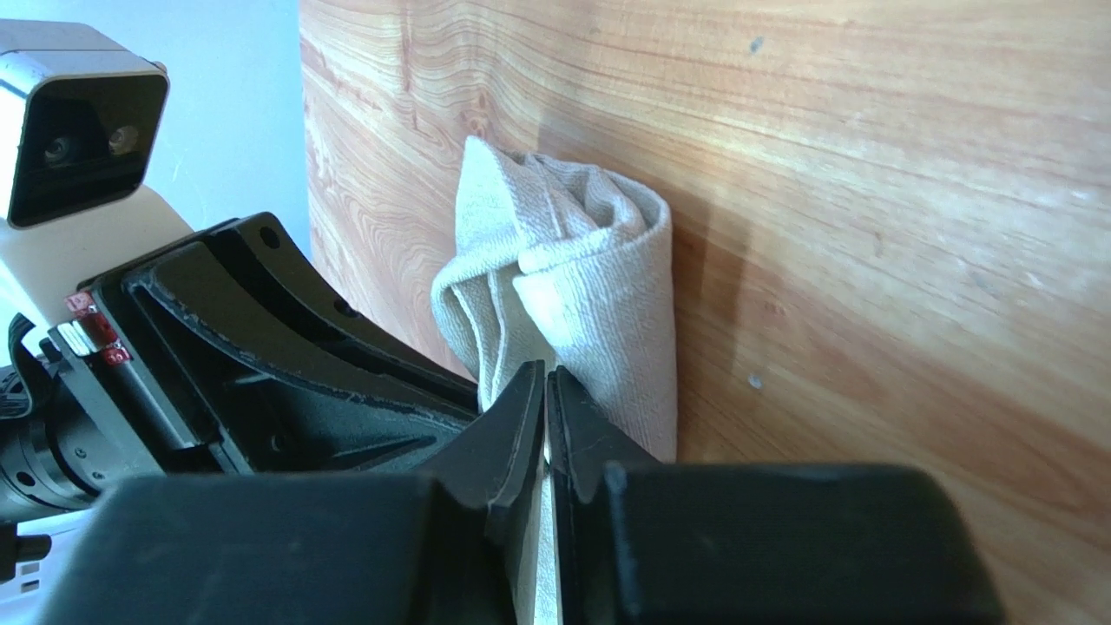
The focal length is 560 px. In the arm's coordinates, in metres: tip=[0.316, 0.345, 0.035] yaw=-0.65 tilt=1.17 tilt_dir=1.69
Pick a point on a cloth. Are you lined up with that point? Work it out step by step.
Cloth: pixel (553, 296)
Going straight down, the gripper lands at: (605, 365)
Error right in the picture ≈ 0.022 m (as if seen from straight overhead; perspective puts the point's pixel left of the landing spot)
Error up in the picture ≈ 0.024 m
Picture right, in the arm's axes = (cos(yaw), sin(yaw)) = (cos(-0.65), sin(-0.65)) = (0.796, -0.605)
Picture up, in the arm's axes = (-sin(yaw), cos(yaw)) = (0.605, 0.796)
Move = error right × picture right + error up × picture up = 0.022 × (0.796, -0.605) + 0.024 × (0.605, 0.796) = (0.032, 0.006) m
Goal = tip + move = (0.316, 0.345) + (0.032, 0.006) = (0.348, 0.351) m
Distance to move = √(0.032² + 0.006²) = 0.033 m
Lined up (within 0.02 m)? 0.033 ≥ 0.02, so no
